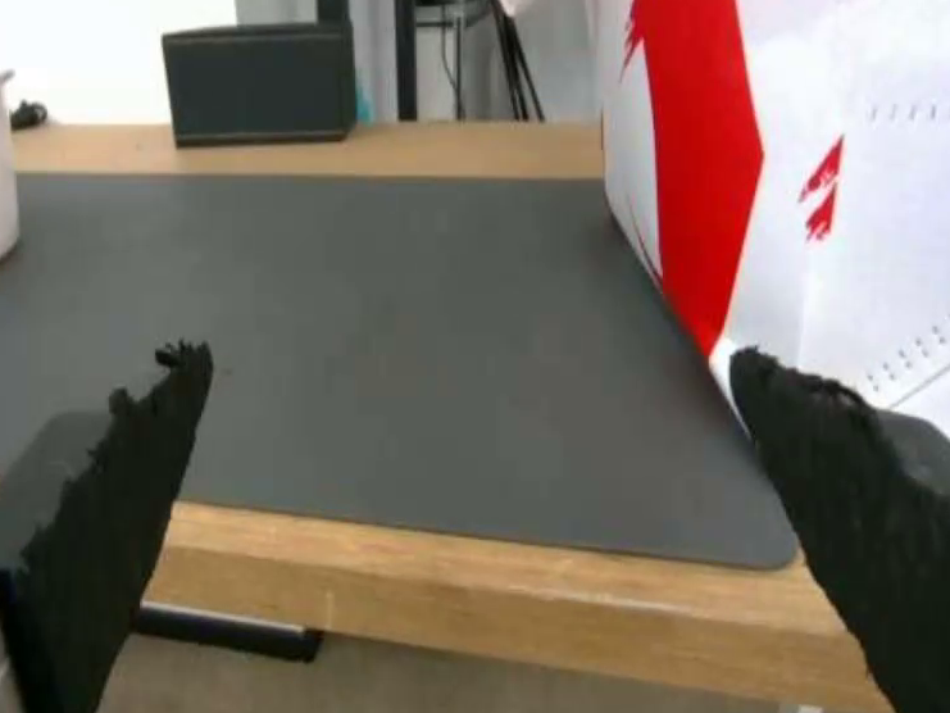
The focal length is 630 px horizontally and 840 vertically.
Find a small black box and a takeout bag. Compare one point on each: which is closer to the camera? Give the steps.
Small black box: at (248, 85), depth ≈ 70.3 cm
Takeout bag: at (816, 66), depth ≈ 18.4 cm
Comparison: 18.4 < 70.3
Closer to the camera: takeout bag
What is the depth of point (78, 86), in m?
0.905
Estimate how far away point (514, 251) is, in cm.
40.3
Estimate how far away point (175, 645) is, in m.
1.275
